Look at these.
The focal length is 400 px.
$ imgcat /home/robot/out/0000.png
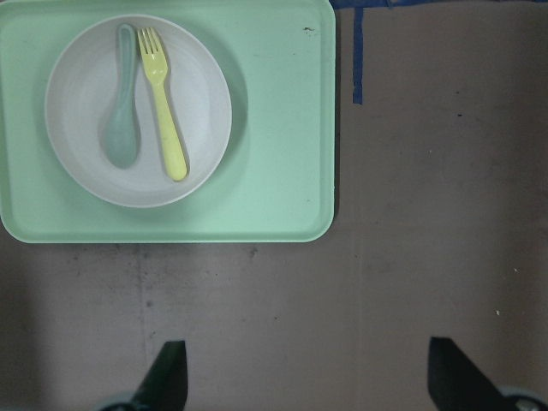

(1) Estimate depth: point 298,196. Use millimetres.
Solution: about 439 mm
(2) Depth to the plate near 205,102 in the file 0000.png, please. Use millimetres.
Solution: about 428 mm
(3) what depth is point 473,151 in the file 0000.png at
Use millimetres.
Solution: about 426 mm
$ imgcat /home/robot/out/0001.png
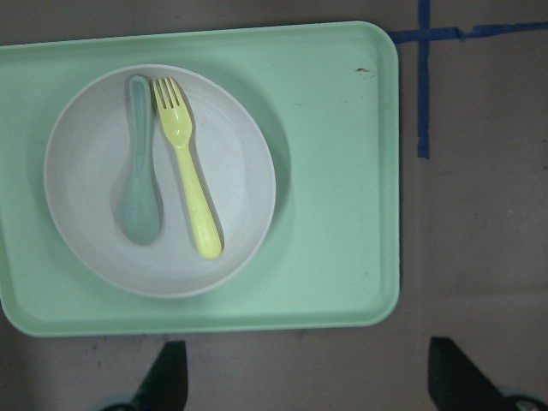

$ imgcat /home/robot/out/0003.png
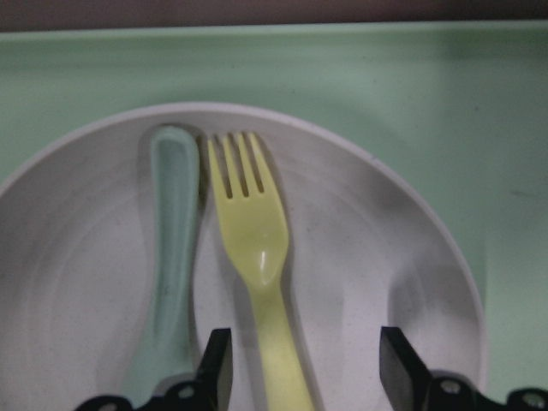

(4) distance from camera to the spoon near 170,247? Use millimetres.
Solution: about 151 mm
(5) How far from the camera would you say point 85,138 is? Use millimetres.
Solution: about 127 mm
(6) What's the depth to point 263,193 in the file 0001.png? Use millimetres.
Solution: about 354 mm
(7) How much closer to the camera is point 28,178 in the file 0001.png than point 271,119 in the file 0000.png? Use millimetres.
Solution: 69 mm
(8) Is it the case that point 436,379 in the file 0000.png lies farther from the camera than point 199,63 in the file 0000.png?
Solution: no
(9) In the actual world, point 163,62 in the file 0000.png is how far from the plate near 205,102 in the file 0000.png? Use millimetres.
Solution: about 58 mm
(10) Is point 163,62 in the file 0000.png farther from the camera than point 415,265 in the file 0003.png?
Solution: yes
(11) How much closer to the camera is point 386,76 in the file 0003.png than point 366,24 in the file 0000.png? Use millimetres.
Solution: 265 mm
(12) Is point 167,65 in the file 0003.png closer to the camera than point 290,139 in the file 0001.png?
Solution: yes
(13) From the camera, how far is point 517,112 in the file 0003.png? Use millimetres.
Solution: about 151 mm
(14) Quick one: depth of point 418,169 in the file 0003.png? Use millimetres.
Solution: about 154 mm
